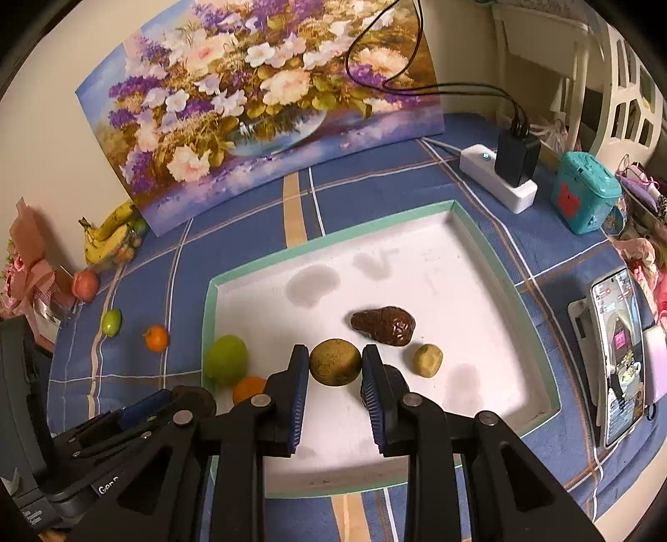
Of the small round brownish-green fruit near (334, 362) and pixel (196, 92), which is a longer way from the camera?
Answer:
Pixel (196, 92).
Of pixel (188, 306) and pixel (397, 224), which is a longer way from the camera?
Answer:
Pixel (188, 306).
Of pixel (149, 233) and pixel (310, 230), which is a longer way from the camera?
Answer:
Pixel (149, 233).
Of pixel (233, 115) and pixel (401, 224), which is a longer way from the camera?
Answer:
Pixel (233, 115).
